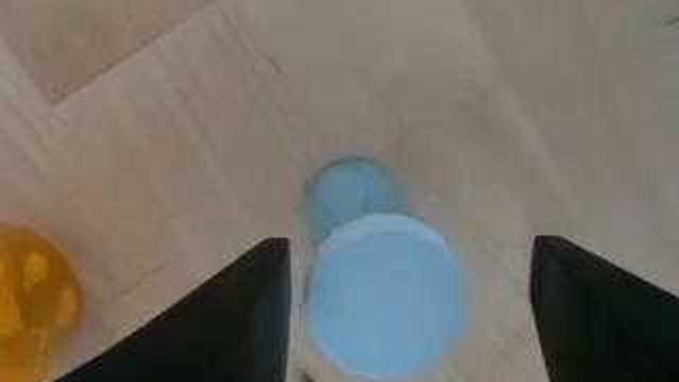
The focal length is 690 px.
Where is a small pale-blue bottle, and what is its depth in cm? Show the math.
Pixel: (382, 298)
Opposite edges: (308, 269), (463, 269)
Apparent size = 463 - 308 = 155 px
Actual size: about 2.4 cm
Distance = focal length * actual size / apparent size = 690 * 2.4 / 155 = 10.7 cm
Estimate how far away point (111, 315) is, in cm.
16.7
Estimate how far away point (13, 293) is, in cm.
14.9
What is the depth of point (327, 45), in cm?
16.0
